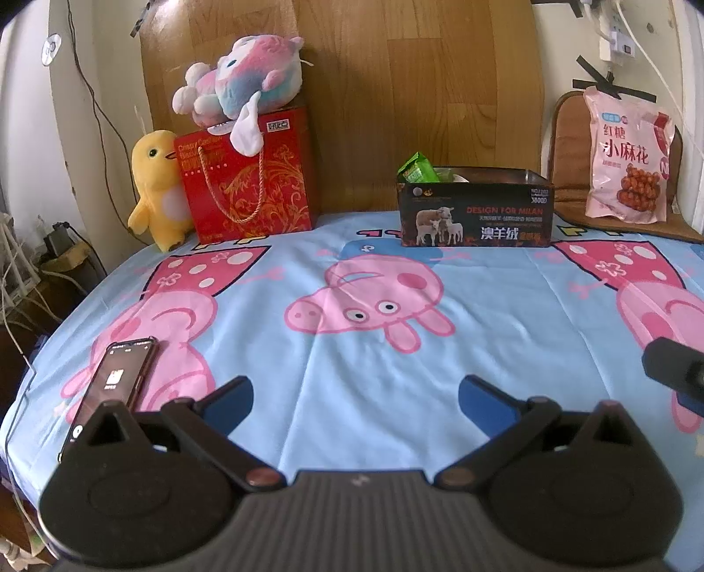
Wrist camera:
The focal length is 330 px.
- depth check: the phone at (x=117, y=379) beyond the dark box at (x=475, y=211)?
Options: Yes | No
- No
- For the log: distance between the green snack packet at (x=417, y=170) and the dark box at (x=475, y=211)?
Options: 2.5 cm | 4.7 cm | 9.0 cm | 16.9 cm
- 9.0 cm
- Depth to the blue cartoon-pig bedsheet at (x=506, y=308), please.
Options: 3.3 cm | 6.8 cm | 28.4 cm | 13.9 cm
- 28.4 cm
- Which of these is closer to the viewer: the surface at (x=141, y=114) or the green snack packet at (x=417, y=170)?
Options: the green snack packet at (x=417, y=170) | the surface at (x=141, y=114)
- the green snack packet at (x=417, y=170)
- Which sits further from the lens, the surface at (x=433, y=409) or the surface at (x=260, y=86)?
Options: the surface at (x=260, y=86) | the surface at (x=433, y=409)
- the surface at (x=260, y=86)
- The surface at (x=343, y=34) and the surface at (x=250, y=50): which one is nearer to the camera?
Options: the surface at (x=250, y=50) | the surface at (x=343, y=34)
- the surface at (x=250, y=50)
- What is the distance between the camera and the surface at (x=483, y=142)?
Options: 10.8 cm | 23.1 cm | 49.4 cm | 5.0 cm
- 49.4 cm
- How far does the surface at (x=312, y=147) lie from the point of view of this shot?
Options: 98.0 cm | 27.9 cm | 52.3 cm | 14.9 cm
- 52.3 cm
